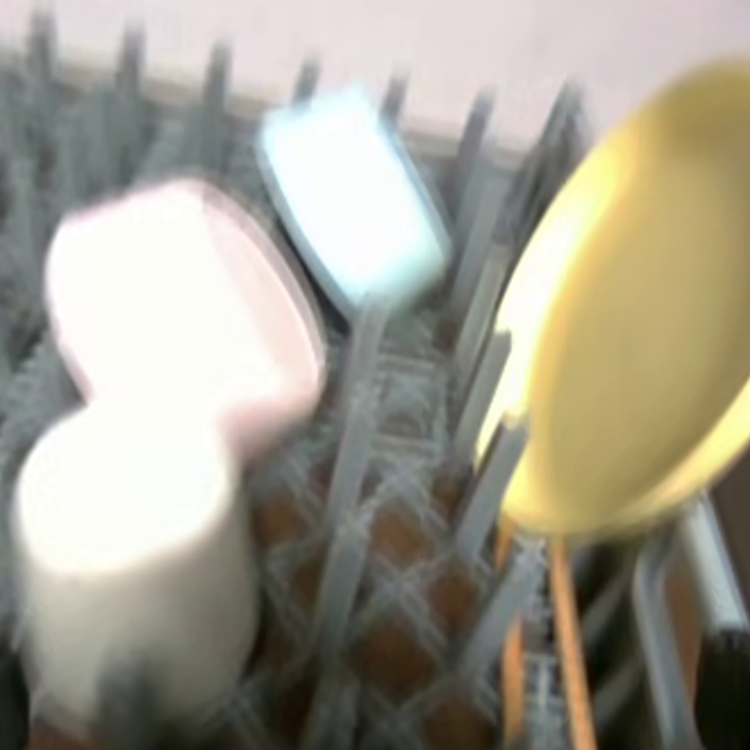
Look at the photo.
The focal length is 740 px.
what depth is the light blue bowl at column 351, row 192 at 0.320 m.
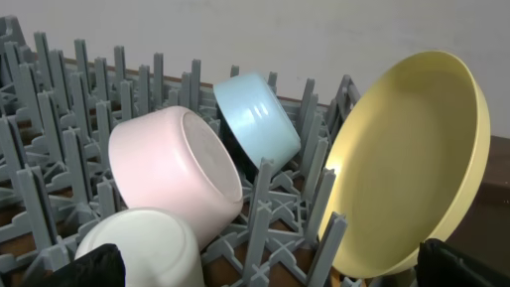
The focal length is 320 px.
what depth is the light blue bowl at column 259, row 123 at 0.306 m.
